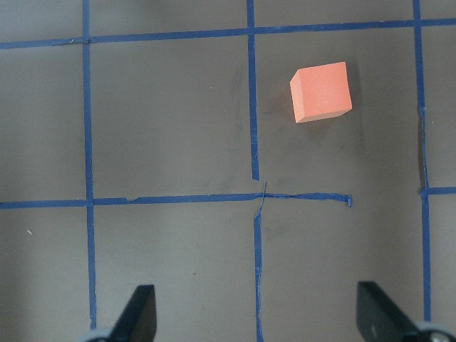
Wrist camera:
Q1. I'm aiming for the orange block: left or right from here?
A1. right

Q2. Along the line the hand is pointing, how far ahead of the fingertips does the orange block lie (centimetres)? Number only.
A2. 26.3

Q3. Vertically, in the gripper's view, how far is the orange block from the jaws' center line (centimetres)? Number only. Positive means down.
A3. -12.9

